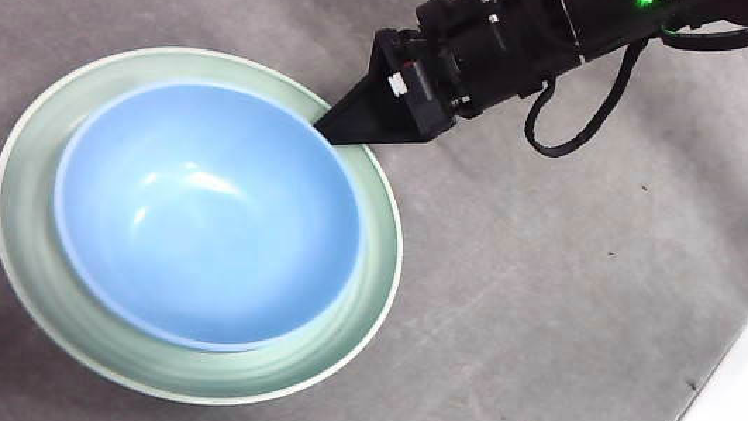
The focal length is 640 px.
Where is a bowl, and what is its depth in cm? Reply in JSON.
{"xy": [209, 211], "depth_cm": 34.8}
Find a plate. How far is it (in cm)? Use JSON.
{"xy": [378, 259], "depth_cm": 36.4}
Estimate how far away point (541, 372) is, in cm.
40.0
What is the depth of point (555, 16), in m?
0.317
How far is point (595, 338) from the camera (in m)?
0.428
